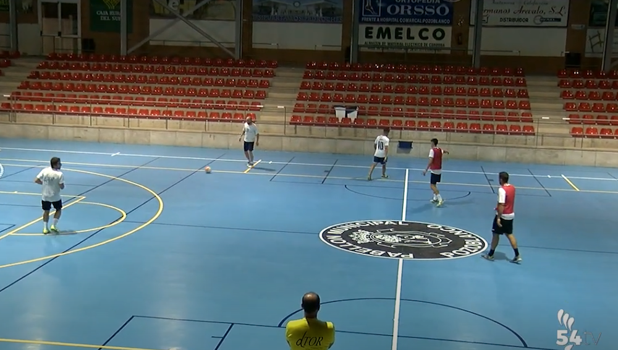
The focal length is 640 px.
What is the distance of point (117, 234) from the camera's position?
507 inches

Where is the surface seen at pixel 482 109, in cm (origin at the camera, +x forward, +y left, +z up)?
(2850, -779, 292)

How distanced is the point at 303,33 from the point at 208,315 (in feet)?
91.0

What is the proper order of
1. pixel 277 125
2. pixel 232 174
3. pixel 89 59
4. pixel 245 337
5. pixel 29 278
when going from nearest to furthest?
pixel 245 337 < pixel 29 278 < pixel 232 174 < pixel 277 125 < pixel 89 59

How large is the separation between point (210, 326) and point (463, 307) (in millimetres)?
3721

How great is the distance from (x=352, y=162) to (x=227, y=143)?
6.06 metres

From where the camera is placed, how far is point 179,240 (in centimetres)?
1259

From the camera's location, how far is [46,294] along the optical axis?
938 centimetres

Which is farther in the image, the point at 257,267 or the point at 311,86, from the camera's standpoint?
the point at 311,86

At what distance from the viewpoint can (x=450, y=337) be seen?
8320mm

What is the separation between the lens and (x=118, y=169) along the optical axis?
68.5 feet

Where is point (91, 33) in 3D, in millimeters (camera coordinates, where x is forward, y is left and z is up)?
(36406, 12464, 8115)

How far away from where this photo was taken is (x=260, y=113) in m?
29.0

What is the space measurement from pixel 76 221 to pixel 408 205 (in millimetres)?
8125

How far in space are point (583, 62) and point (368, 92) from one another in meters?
11.8

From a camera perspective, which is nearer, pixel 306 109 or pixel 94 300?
pixel 94 300

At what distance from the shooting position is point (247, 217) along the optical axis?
48.3ft

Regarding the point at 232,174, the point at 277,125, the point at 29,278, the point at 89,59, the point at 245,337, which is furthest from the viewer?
the point at 89,59

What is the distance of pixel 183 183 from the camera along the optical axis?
1877 cm

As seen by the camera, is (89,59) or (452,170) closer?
(452,170)

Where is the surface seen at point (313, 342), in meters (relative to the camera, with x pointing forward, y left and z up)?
(5.10, -0.03, -1.34)

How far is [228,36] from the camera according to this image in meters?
35.4

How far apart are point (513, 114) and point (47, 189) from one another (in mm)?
21254
